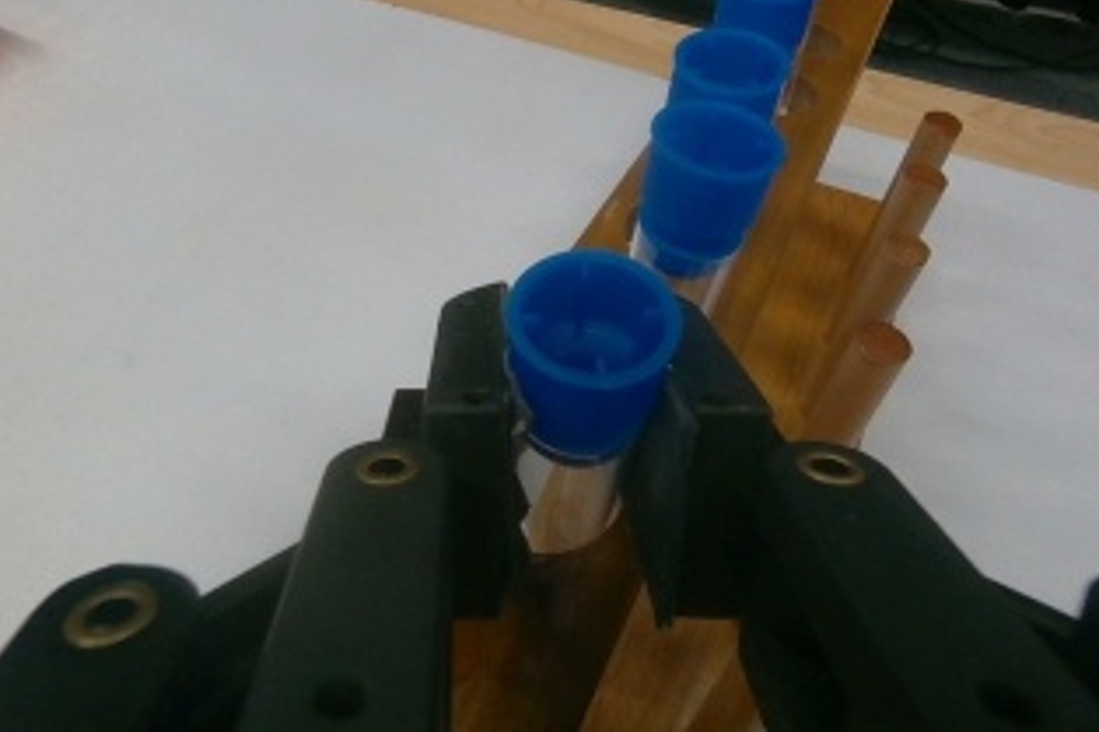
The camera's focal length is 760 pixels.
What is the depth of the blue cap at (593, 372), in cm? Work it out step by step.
Real size ≈ 2.4 cm
Endpoints: (593, 253), (593, 464)
Size in the image = 464 − 253 = 211 px
Distance from the camera = focal length × real size ÷ size in the image = 760 × 2.4 ÷ 211 = 8.6 cm
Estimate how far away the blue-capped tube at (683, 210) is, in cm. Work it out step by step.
Real size ≈ 1.9 cm
Endpoints: (655, 270), (733, 109)
Size in the image = √((733 − 655)² + (270 − 109)²) = 179 px
Distance from the camera = focal length × real size ÷ size in the image = 760 × 1.9 ÷ 179 = 8.1 cm
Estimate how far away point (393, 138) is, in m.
0.318
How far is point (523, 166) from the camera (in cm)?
30.4
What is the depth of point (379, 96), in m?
0.342
